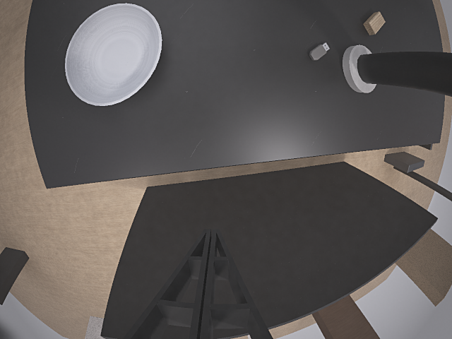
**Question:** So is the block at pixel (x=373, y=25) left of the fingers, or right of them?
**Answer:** Right

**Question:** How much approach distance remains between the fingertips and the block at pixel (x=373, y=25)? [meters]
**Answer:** 0.174 m

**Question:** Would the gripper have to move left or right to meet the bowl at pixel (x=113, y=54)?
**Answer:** Left

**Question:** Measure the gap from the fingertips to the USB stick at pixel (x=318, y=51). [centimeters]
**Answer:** 28.8 cm

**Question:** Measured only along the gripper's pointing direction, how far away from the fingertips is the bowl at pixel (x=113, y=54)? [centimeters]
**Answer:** 11.7 cm

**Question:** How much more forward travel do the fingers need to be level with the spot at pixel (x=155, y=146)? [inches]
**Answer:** 5.6 in

